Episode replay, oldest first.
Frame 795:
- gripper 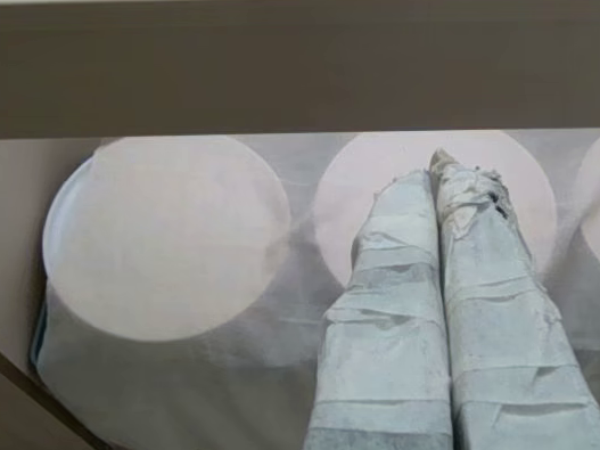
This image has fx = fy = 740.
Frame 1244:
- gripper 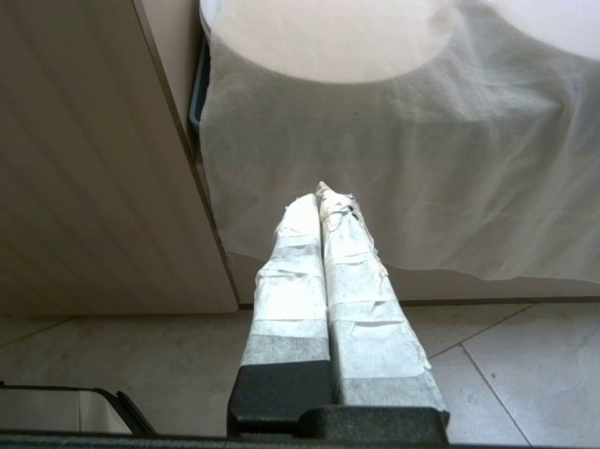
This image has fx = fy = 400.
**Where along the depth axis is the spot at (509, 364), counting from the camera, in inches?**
about 26 inches

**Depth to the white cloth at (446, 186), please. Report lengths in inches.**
about 16 inches

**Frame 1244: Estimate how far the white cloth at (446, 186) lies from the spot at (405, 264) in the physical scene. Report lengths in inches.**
about 6 inches

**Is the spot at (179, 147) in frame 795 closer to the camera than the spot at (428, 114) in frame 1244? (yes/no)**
no

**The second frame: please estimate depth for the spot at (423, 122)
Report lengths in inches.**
about 14 inches

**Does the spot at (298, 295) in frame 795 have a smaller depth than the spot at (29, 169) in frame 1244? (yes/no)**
no

